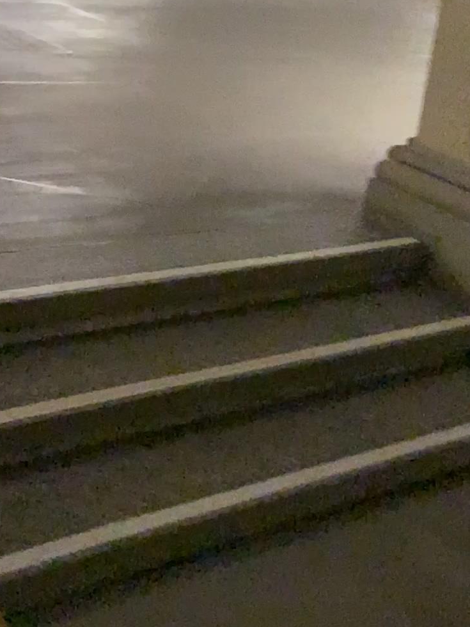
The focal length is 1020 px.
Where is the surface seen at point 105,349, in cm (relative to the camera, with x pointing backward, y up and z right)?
(-260, -9, -33)

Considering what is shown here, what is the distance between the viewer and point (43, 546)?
2.06 metres

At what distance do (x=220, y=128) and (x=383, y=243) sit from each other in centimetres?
140

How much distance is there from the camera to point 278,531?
7.92 feet

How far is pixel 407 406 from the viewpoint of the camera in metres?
2.78

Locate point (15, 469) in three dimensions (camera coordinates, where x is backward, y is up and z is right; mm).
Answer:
(-2272, -342, -485)

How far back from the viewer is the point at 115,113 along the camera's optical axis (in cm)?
435

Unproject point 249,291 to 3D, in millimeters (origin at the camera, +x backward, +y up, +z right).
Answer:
(-2938, 64, 43)

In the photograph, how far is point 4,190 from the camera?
3267 mm

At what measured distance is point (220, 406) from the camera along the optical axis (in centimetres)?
260

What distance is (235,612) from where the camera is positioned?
2155 mm

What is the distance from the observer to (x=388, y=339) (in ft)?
9.24

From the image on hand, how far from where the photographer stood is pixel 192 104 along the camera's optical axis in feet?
15.2
